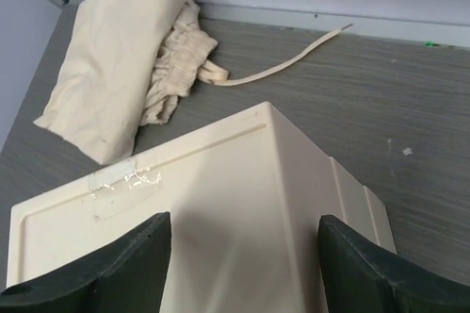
[request] Someone ordered these by distance from the lens, farthest first: the chest at (235, 191), then the loose drawstring at (287, 64). Is that wrong or correct?
a) correct b) wrong
[reply] b) wrong
[request] From the camera's point of view, which way should the gripper move to reach the loose drawstring at (287, 64), right or left?
a) right b) left
[reply] a) right
